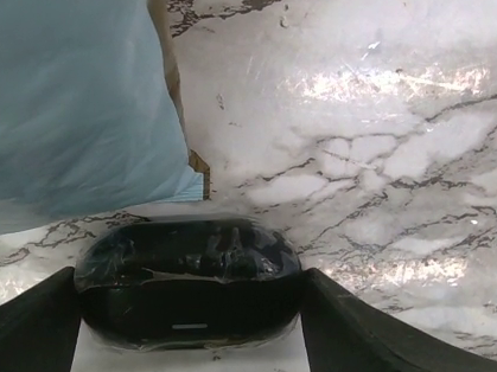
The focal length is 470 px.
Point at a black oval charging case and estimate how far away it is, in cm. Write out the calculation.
Position in the image: (182, 284)
Endpoints: (77, 287), (300, 280)
Size in pixels = √((300 - 77)² + (287 - 280)²) = 223 px
Actual size ≈ 6.5 cm
Distance from the camera = focal length · actual size / size in pixels = 470 · 6.5 / 223 = 13.7 cm
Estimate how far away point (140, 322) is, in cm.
13.2
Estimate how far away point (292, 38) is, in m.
0.137
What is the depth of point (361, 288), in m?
0.155
